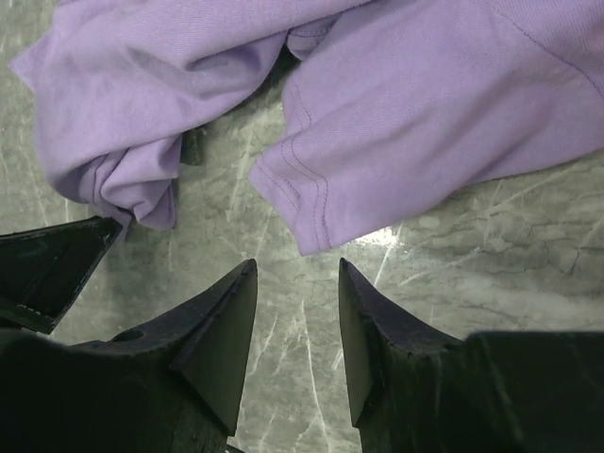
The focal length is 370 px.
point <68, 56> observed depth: 21.8 cm.
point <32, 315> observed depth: 23.0 cm.
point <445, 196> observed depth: 16.5 cm.
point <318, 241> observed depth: 20.7 cm.
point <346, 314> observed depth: 11.6 cm.
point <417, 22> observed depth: 13.4 cm.
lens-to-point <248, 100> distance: 22.0 cm.
